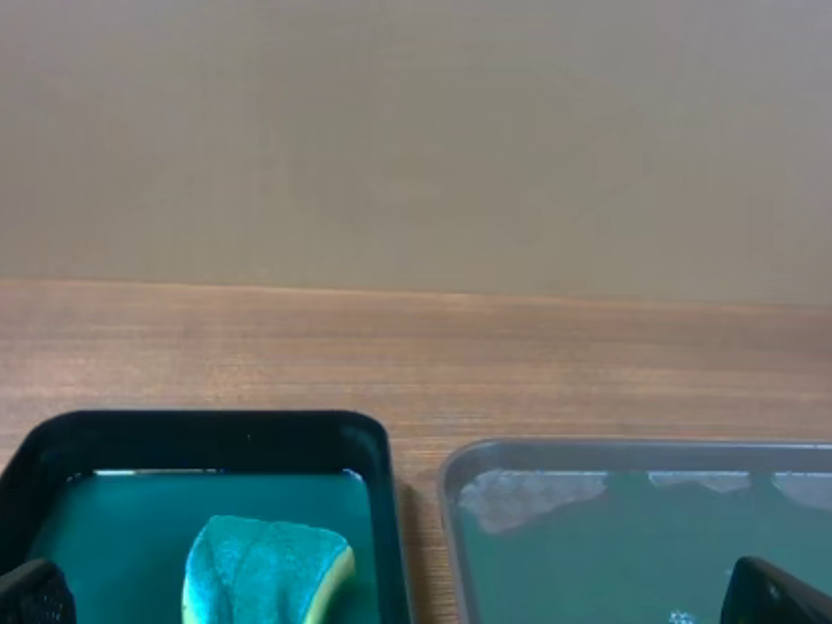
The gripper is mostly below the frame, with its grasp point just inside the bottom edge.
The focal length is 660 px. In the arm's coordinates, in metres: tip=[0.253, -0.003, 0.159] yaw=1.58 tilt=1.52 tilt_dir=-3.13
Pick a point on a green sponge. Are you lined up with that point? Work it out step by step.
Green sponge: pixel (266, 572)
Spot straight below the gripper: below the picture
Gap right in the picture ~ -0.047 m
Gap up in the picture ~ 0.128 m
Picture right, in the arm's axes = (cos(yaw), sin(yaw)) = (cos(1.58), sin(1.58)) = (-0.009, 1.000)
Picture up, in the arm's axes = (-sin(yaw), cos(yaw)) = (-1.000, -0.009)
Move = gap right * picture right + gap up * picture up = -0.047 * (-0.009, 1.000) + 0.128 * (-1.000, -0.009) = (-0.128, -0.048) m
New position = tip + move = (0.253, -0.003) + (-0.128, -0.048) = (0.125, -0.051) m
Length of the move = sqrt((-0.128)**2 + (-0.048)**2) = 0.137 m
Lined up (within 0.02 m)? 0.137 >= 0.02, so no
